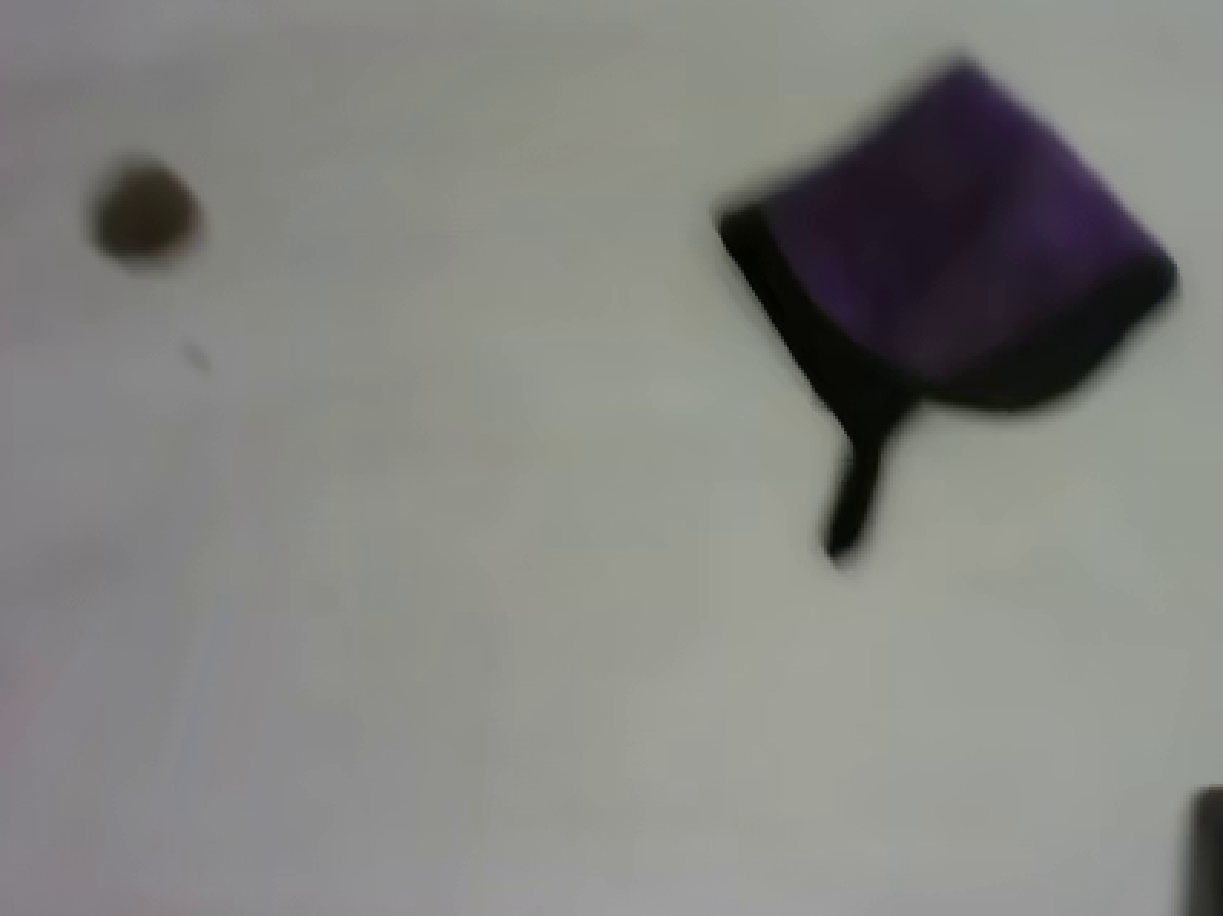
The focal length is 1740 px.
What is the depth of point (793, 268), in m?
0.57
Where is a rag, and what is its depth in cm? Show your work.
Position in the image: (945, 259)
Endpoints: (822, 162), (1004, 413)
Size in pixels = sqrt((1004 - 822)^2 + (413 - 162)^2) = 310 px
Physical size ≈ 10.7 cm
Depth = focal length * physical size / size in pixels = 1740 * 10.7 / 310 = 60.1 cm
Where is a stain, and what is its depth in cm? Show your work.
Position in the image: (144, 208)
Endpoints: (104, 254), (179, 178)
Size in pixels = sqrt((179 - 104)^2 + (254 - 178)^2) = 107 px
Physical size ≈ 3.4 cm
Depth = focal length * physical size / size in pixels = 1740 * 3.4 / 107 = 55.3 cm
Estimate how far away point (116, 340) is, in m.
0.56
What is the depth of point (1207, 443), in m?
0.57
